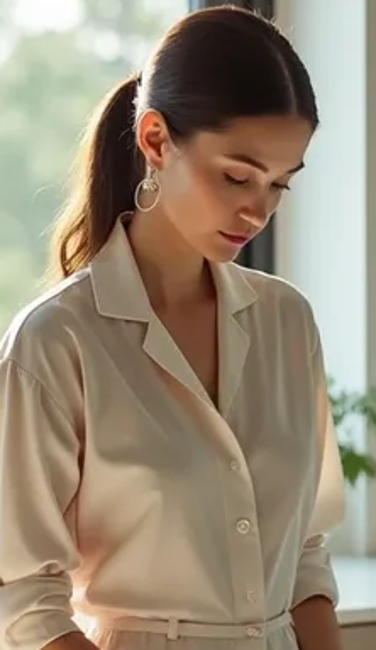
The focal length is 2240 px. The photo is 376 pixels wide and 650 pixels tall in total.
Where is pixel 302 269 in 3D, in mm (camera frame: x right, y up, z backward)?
(208, 100, -4077)

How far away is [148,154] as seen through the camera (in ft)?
7.78

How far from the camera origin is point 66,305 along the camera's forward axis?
2.32m

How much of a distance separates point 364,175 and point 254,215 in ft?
5.36

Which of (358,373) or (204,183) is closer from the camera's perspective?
(204,183)

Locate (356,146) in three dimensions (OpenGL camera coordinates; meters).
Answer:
(0.30, 0.31, -3.92)

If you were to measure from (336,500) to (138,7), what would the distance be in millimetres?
1678

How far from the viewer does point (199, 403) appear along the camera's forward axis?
2.35 metres

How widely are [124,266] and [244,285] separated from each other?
0.57 feet

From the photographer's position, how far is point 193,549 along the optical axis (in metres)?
2.30

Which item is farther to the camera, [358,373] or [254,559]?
[358,373]

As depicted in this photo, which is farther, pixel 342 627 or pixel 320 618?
pixel 342 627

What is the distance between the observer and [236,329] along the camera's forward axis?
7.97ft

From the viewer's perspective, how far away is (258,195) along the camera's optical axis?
2297mm

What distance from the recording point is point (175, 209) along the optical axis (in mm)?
2340

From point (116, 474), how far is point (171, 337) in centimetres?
17

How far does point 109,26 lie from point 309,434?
172 centimetres

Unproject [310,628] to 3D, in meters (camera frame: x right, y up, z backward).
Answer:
(0.14, -0.34, -2.47)

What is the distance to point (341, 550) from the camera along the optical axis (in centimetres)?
399

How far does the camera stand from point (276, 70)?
2.29m

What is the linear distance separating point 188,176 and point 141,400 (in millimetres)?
236
